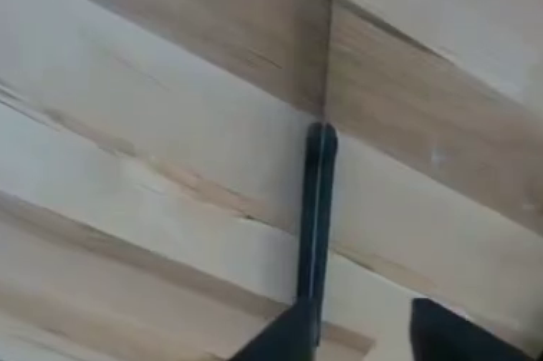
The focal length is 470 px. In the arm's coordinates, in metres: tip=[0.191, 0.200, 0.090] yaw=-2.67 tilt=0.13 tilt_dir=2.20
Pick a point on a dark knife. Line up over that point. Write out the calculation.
Dark knife: pixel (317, 221)
Going straight down, the gripper lands at: (347, 165)
Error right in the picture ≈ -0.013 m
Error up in the picture ≈ -0.025 m
Picture right, in the arm's axes = (cos(yaw), sin(yaw)) = (cos(-2.67), sin(-2.67)) = (-0.891, -0.454)
Picture up, in the arm's axes = (-sin(yaw), cos(yaw)) = (0.454, -0.891)
Move = error right · picture right + error up · picture up = -0.013 · (-0.891, -0.454) + (-0.025) · (0.454, -0.891) = (0.000, 0.028) m
Goal = tip + move = (0.191, 0.200) + (0.000, 0.028) = (0.191, 0.228) m
Distance to move = √(0.000² + 0.028²) = 0.028 m
Lined up before the move (within 0.02 m)? 0.028 ≥ 0.02, so no
